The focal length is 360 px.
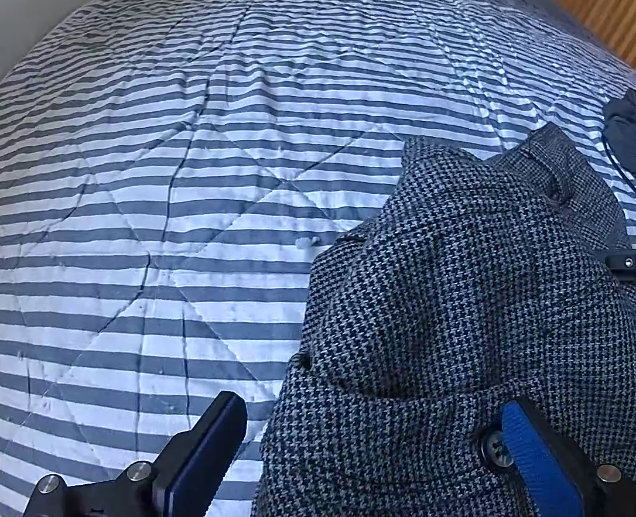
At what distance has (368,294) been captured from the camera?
0.396 ft

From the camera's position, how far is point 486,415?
0.352ft

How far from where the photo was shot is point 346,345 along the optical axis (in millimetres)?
114

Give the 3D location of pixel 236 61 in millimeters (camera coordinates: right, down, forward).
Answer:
(-104, -231, 377)

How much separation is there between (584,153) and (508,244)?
0.370m

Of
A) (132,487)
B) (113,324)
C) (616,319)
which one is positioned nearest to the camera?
(132,487)

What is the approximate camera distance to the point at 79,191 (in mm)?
270

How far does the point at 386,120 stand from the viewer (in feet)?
1.089

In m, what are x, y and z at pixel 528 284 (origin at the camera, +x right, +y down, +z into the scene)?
(0.081, 0.009, 0.124)

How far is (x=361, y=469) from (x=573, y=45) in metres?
0.963

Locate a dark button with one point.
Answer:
[496, 450]

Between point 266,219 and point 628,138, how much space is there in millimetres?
490

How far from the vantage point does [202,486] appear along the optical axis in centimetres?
7.3

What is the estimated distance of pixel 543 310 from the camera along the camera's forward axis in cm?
12.1

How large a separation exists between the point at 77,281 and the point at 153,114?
18.5 cm

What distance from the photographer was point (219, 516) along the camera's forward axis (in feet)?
0.524

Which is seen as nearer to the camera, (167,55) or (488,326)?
(488,326)

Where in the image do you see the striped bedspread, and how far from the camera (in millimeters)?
(137,160), 290 millimeters

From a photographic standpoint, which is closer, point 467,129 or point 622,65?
point 467,129
